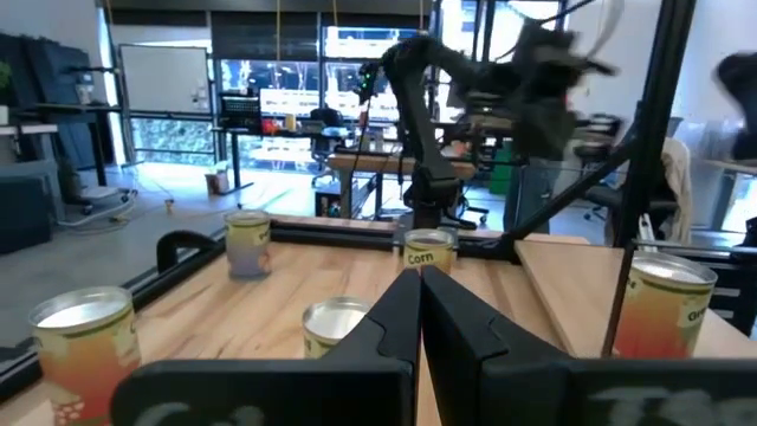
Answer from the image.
<question>Which side, left or right, should the arm veer to avoid clipping the silver-topped can at column 248, row 223?</question>
<answer>Right.</answer>
<question>With y pointing up, when moving the mouse from the mid-table can at column 332, row 317 to the silver-topped can at column 248, row 223, is the vertical offset negative or positive?</question>
<answer>Positive.</answer>
<question>Would the silver-topped can at column 248, row 223 lead if the mid-table can at column 332, row 317 and the silver-topped can at column 248, row 223 got reeled in toward the camera together?</question>
<answer>No.</answer>
<question>Flicking between left and right images of a stereo camera here, which would appear to jump more: the mid-table can at column 332, row 317 or the silver-topped can at column 248, row 223?</question>
<answer>The mid-table can.</answer>
